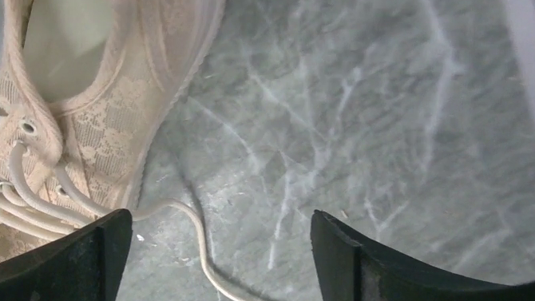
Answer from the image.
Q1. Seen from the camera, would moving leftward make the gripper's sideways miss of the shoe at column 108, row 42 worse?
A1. No

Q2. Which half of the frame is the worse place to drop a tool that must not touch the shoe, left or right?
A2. Left

